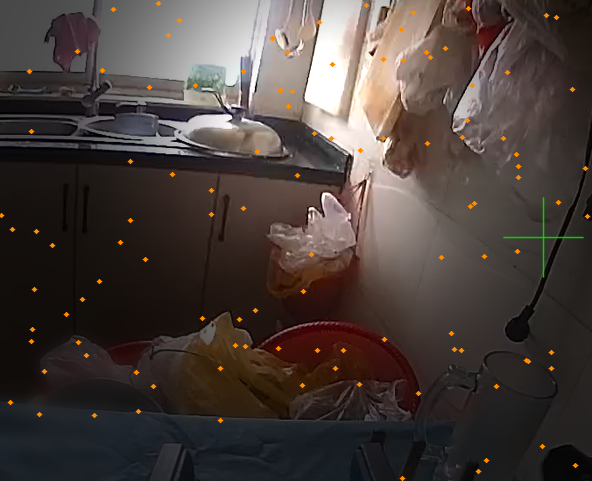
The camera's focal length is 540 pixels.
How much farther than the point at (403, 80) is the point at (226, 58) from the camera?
1.00 metres.
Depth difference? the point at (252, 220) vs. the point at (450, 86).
0.57 metres.
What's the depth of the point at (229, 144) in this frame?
1.48 metres.
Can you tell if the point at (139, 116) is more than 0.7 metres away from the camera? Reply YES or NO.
YES.
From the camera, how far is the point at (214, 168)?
1.40 metres.
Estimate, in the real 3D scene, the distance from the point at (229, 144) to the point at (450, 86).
0.74 metres.
